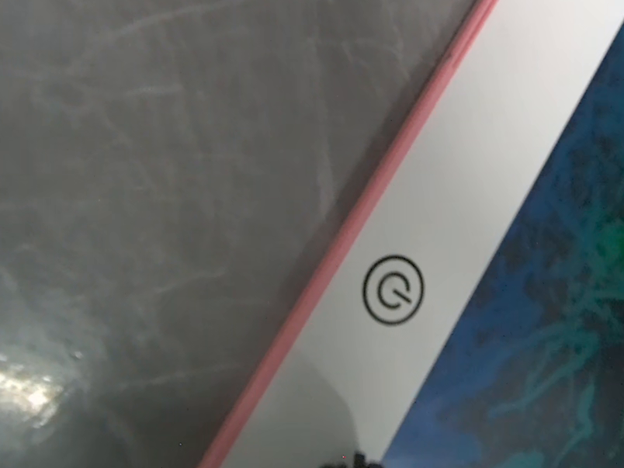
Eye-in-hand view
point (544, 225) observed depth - 107 mm
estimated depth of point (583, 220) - 109 mm
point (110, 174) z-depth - 95 mm
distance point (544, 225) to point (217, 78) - 73 mm
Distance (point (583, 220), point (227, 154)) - 77 mm
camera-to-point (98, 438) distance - 98 mm
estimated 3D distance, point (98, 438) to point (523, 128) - 98 mm
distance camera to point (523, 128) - 105 mm
